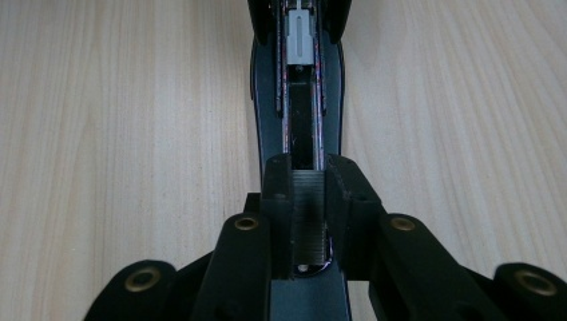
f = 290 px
What depth does the camera see point column 440, row 125 at?
Answer: That's 0.167 m.
What's the z-distance of the grey pusher from the camera?
Answer: Maybe 0.134 m.
How far away does the open magazine channel sit from the point where this was shot?
Answer: About 0.121 m from the camera.
